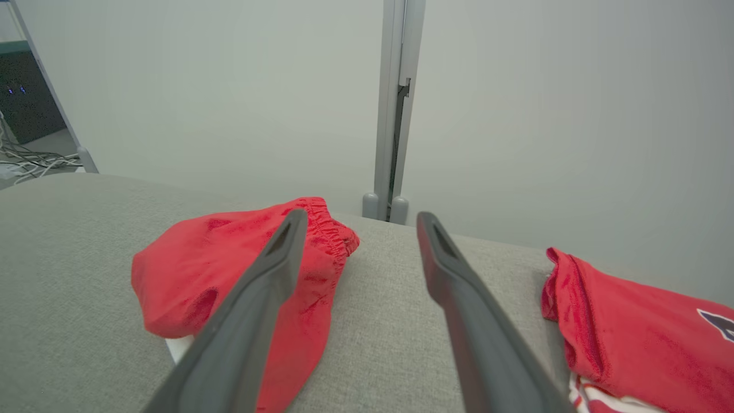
Query: If I'm looking through this camera, how far away is point [163, 250]?
Result: 19.0 centimetres
Query: Answer this for the image: point [378, 69] closer to the camera than point [255, 89]?
Result: yes
Query: What's the camera depth reading for point [113, 238]?
Result: 32.0 centimetres
Query: Guess how far point [644, 84] is from the lens.
Result: 42.9 centimetres
Query: Which has more distance from the camera: point [442, 184] or point [360, 256]?
Result: point [442, 184]
Query: Straight-line distance, point [113, 238] to point [360, 256]?
Result: 29.2 centimetres
